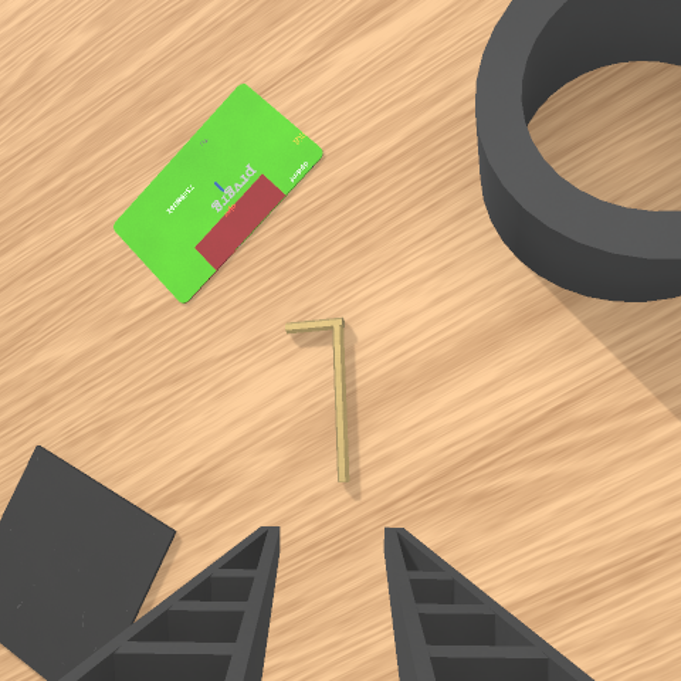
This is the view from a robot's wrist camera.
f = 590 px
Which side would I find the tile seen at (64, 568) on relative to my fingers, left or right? left
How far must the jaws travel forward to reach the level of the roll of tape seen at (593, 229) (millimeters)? 53 millimeters
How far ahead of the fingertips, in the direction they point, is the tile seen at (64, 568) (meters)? 0.105 meters
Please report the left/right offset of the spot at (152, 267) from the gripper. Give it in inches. left: 3.1 inches
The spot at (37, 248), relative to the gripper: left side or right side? left
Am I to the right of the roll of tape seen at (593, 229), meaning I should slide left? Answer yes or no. no
